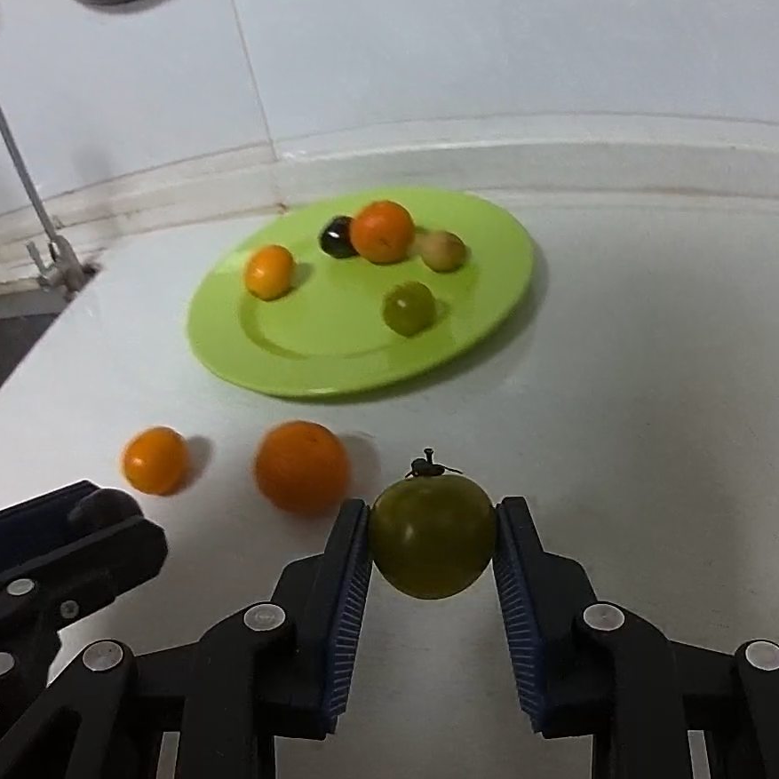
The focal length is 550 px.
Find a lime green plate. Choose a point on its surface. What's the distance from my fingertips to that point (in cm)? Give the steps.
Where the fingertips would meet: at (436, 517), depth: about 12.9 cm
Lime green plate: at (313, 343), depth: about 30.6 cm
Forward = object depth - fingertip depth = 30.6 - 12.9 = 17.7 cm
Right of the fingertips: about -6.8 cm
Down from the fingertips: about -4.9 cm
Distance = sqrt(forward^2 + right^2 + down^2) = sqrt(17.7^2 + (-6.8)^2 + (-4.9)^2) = 19.6 cm
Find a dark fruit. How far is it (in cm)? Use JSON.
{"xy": [337, 246], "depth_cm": 36.1}
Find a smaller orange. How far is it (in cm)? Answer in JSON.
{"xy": [155, 459], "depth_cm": 23.1}
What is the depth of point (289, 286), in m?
0.344
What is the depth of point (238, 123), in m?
0.431
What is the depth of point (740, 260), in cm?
31.9
